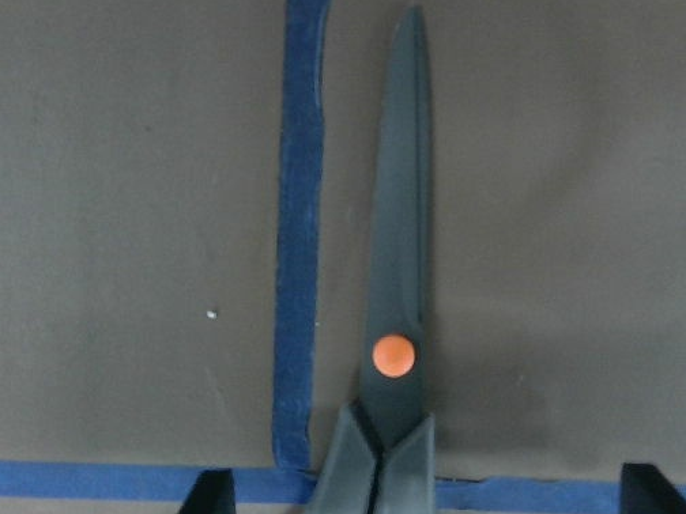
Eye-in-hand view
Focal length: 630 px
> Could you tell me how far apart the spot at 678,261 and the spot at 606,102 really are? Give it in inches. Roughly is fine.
Approximately 2 inches.
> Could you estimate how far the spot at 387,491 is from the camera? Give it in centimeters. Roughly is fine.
Looks like 16 centimeters.
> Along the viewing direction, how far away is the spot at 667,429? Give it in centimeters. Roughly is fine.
That's 16 centimeters.
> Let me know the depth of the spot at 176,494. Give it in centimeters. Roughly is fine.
Roughly 17 centimeters.
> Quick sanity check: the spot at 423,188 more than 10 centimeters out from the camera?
Yes.
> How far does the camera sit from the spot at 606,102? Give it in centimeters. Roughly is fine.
Approximately 15 centimeters.
